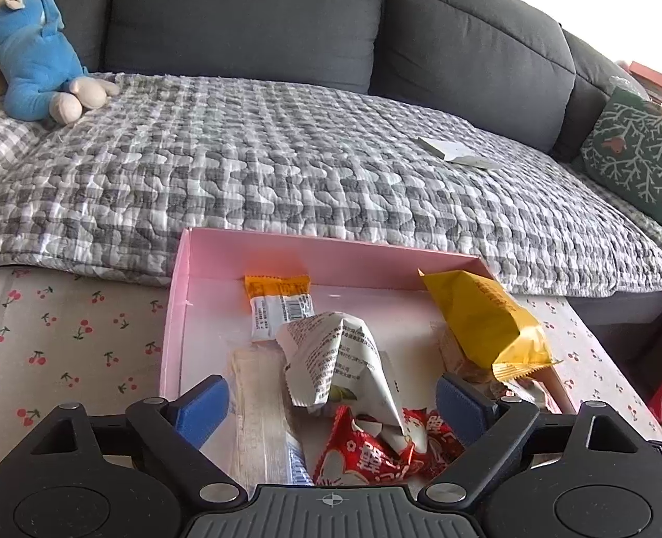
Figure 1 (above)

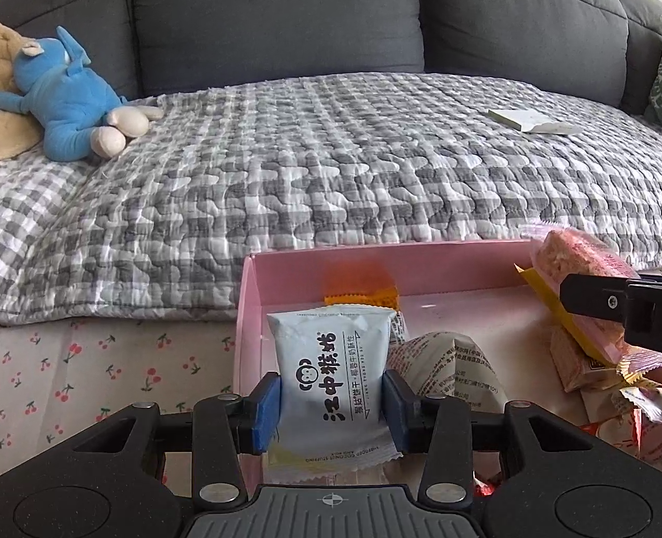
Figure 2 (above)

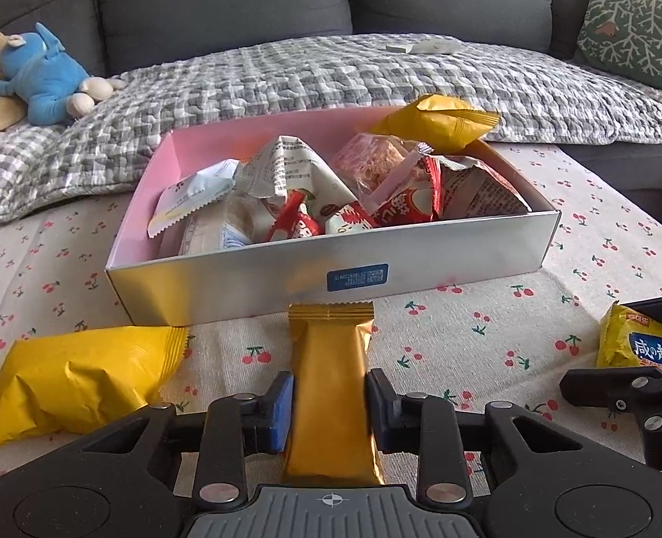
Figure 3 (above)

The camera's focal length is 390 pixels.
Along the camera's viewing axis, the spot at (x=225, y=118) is 0.355 meters out.
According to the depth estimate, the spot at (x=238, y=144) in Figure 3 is 0.331 meters from the camera.
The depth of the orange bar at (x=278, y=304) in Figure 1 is 0.260 meters.
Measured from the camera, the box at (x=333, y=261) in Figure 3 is 0.188 meters away.
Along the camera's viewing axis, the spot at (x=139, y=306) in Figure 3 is 0.184 meters out.
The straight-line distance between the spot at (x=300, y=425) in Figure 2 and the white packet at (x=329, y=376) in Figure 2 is 0.021 meters.
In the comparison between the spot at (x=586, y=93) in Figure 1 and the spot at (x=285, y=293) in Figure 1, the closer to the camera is the spot at (x=285, y=293) in Figure 1.
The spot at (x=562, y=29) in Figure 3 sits 0.790 meters from the camera.
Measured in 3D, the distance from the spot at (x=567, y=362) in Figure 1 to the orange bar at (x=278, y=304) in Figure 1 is 0.280 meters.
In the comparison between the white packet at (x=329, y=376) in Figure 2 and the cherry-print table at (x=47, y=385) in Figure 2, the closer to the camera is the white packet.
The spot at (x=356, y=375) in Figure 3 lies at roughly 0.140 meters from the camera.
